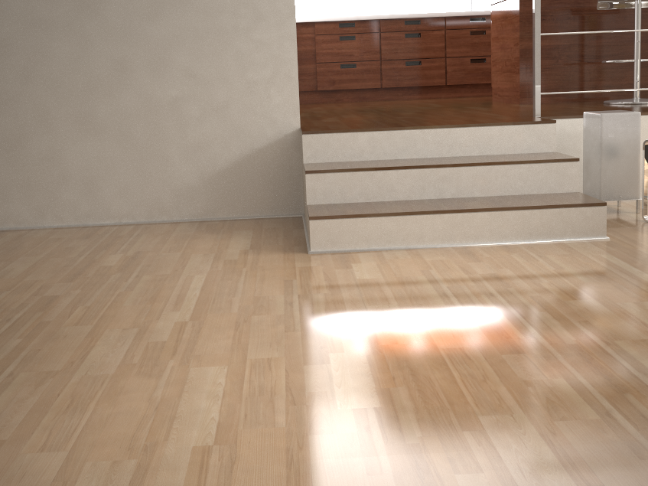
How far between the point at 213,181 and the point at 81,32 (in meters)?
0.98

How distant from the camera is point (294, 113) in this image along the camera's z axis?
3313mm

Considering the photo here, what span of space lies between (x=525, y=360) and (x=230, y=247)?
149cm

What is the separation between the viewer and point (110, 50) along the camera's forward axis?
3.18 m

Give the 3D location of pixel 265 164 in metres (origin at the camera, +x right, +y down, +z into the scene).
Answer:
(-0.30, -0.40, 3.37)

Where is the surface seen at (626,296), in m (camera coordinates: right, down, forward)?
(0.92, 0.16, 2.11)

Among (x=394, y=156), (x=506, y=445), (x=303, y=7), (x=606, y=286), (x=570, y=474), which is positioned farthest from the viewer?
(x=303, y=7)

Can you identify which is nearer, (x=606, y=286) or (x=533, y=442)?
(x=533, y=442)

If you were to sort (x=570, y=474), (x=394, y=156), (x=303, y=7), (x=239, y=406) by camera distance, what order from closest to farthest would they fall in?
1. (x=570, y=474)
2. (x=239, y=406)
3. (x=394, y=156)
4. (x=303, y=7)

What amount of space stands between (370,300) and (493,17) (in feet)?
12.0

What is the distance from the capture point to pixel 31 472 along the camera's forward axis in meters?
1.28

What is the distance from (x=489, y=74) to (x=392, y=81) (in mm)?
927

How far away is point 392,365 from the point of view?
168cm

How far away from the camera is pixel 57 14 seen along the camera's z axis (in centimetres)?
312

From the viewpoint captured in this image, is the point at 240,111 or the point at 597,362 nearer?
the point at 597,362

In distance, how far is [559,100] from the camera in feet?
15.3

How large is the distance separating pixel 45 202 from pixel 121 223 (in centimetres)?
39

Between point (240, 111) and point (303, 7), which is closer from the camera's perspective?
point (240, 111)

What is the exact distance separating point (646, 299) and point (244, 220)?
6.24ft

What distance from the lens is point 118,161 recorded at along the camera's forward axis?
131 inches

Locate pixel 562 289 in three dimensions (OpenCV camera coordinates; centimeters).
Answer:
(76, 14, 219)

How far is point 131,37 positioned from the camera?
317 cm

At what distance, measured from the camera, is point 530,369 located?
164 centimetres
